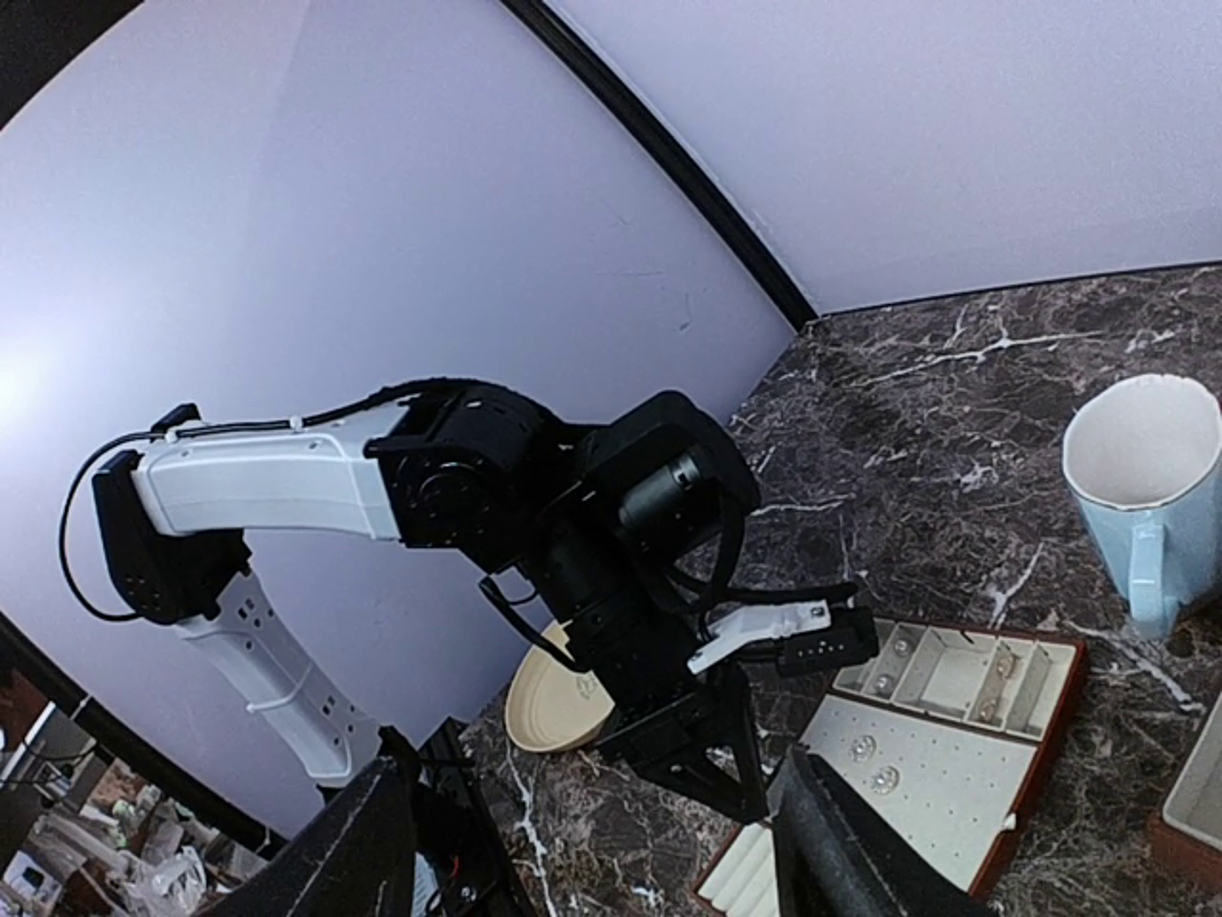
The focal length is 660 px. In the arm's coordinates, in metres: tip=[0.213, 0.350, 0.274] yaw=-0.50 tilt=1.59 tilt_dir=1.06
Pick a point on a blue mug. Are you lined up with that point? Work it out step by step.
Blue mug: pixel (1142, 444)
Where the gripper would land if lowered straight down: below the image
Gap right in the image: about 0.197 m
Gap up in the image: about 0.160 m
Image right, in the arm's axes = (cos(yaw), sin(yaw)) = (cos(-0.50), sin(-0.50)) = (0.878, -0.479)
Image up, in the arm's axes = (-sin(yaw), cos(yaw)) = (0.479, 0.878)
Move = gap right * image right + gap up * image up = 0.197 * (0.878, -0.479) + 0.160 * (0.479, 0.878) = (0.250, 0.046) m
Goal = tip + move = (0.213, 0.350) + (0.250, 0.046) = (0.463, 0.396) m
Length of the move = sqrt(0.250^2 + 0.046^2) = 0.254 m
Lined up (within 0.02 m)? 0.254 >= 0.02, so no
